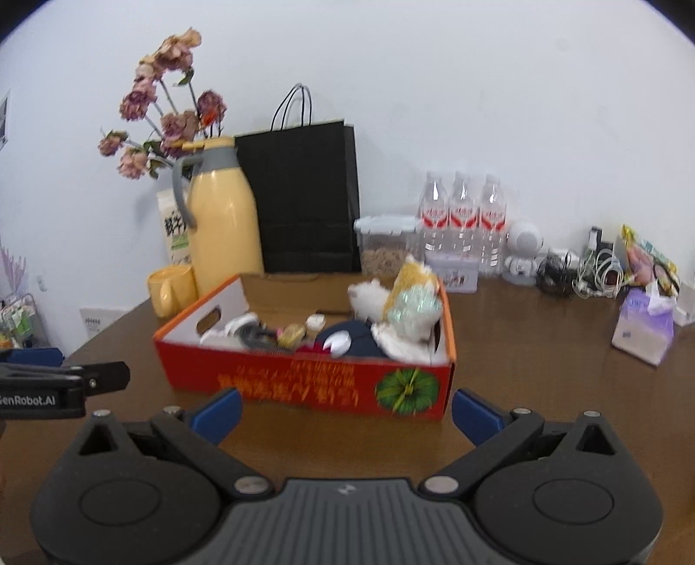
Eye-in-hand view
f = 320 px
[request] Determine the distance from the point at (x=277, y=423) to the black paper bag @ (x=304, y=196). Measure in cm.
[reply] 45.7 centimetres
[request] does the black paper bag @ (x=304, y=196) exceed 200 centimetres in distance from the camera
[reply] No
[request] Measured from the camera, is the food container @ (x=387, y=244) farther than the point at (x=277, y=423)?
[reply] Yes
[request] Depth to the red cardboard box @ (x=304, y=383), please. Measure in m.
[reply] 0.305 metres
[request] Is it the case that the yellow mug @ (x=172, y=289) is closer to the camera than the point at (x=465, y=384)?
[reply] No
